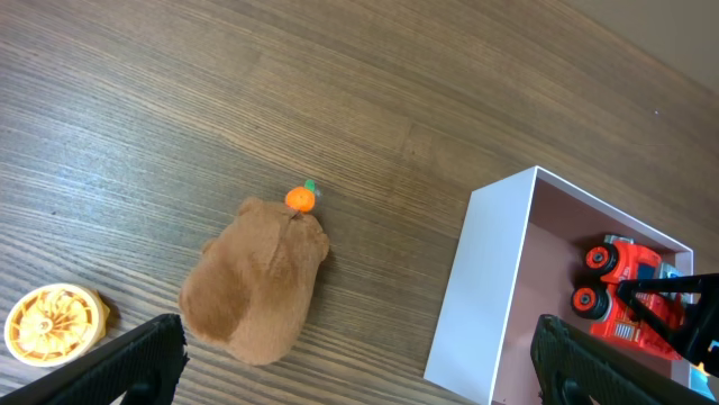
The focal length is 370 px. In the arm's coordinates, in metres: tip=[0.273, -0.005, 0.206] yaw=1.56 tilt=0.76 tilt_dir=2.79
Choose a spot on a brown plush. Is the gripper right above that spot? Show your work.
Brown plush: at (253, 282)
Spot straight below the gripper: (287, 311)
Offset right in the picture ~ -0.022 m
Offset up in the picture ~ 0.017 m
Picture right, in the arm's axes = (cos(yaw), sin(yaw)) = (cos(1.56), sin(1.56)) = (0.011, 1.000)
Picture up, in the arm's axes = (-sin(yaw), cos(yaw)) = (-1.000, 0.011)
Move = offset right * picture right + offset up * picture up = -0.022 * (0.011, 1.000) + 0.017 * (-1.000, 0.011) = (-0.017, -0.022) m
Goal = tip + move = (0.273, -0.005) + (-0.017, -0.022) = (0.256, -0.027) m
Distance to move = sqrt((-0.017)**2 + (-0.022)**2) = 0.028 m
Lined up (within 0.02 m)? 0.028 >= 0.02, so no
